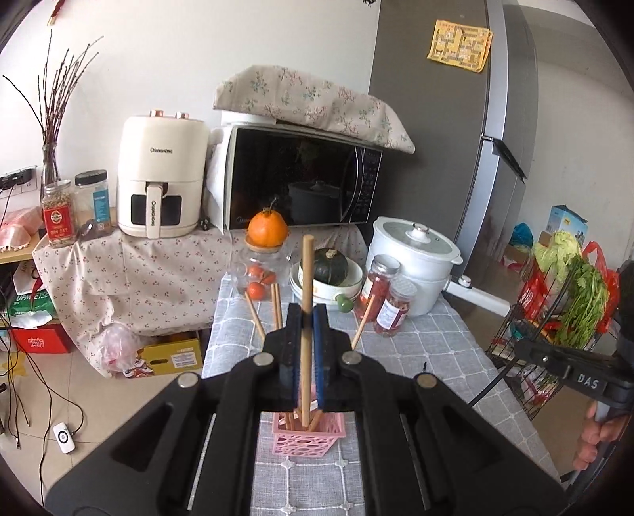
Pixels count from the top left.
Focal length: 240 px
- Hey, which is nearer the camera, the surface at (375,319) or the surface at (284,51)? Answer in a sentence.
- The closer one is the surface at (375,319).
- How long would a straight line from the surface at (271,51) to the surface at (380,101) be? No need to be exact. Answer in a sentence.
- I get 43 cm.
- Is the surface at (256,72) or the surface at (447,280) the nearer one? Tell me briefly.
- Going with the surface at (256,72).
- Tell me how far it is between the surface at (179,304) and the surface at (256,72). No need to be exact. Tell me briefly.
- Around 58 cm.
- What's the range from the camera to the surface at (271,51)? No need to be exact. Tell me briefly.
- Somewhere near 63 cm.
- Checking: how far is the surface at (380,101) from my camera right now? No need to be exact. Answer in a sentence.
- I'd say 57 cm.
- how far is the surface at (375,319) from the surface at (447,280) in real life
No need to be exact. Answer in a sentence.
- My estimate is 21 cm.
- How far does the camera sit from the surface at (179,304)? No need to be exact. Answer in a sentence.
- The surface at (179,304) sits about 57 cm away.
